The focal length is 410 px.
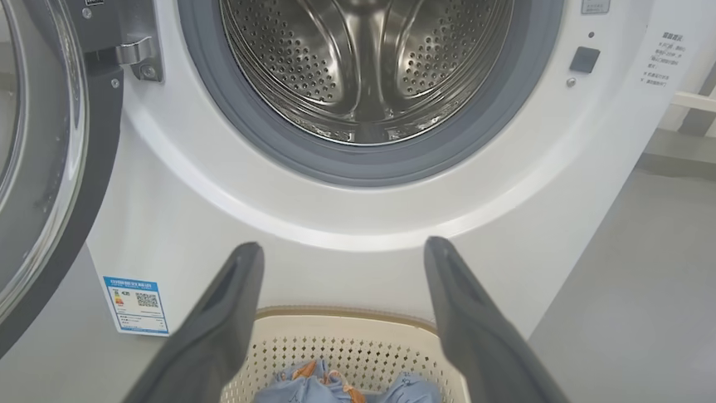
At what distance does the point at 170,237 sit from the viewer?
45.8 centimetres

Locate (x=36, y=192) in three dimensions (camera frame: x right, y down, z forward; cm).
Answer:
(-22.7, -0.6, 28.4)

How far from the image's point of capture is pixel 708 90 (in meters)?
1.206

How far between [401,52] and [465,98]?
232 millimetres

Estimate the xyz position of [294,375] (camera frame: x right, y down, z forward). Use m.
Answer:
(-0.077, 0.212, 0.515)

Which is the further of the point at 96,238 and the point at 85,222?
the point at 96,238

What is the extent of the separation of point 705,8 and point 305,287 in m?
0.483

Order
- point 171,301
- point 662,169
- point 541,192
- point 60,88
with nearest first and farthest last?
point 60,88 → point 541,192 → point 171,301 → point 662,169

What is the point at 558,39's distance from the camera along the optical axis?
1.188ft

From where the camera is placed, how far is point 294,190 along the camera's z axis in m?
0.447

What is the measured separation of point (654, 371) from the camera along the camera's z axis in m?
0.662

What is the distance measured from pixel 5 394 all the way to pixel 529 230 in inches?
25.69

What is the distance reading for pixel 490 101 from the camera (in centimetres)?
39.7

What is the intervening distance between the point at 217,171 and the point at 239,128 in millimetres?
58

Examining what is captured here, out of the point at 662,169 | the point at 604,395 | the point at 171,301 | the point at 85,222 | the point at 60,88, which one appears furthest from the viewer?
the point at 662,169

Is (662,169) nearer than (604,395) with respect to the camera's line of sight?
No

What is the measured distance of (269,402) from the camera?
47.1cm

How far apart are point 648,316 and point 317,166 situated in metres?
0.708

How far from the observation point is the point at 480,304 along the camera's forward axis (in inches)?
3.43

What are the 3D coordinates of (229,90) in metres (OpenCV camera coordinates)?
(-0.119, -0.103, 0.374)

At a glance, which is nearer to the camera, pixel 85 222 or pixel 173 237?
pixel 85 222

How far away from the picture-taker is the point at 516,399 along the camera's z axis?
0.233 feet

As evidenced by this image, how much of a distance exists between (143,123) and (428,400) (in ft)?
1.325
